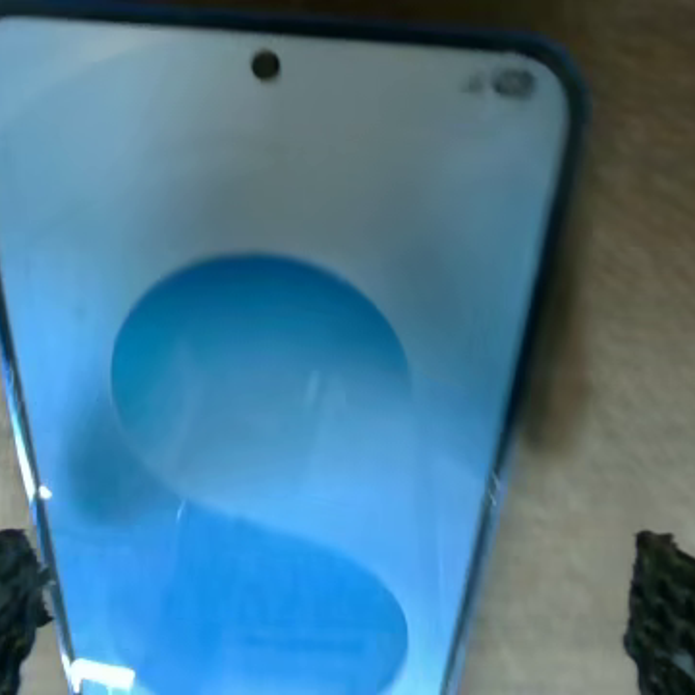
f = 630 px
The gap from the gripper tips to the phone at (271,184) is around 57 mm.
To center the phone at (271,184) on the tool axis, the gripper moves 9 mm left and 55 mm up.
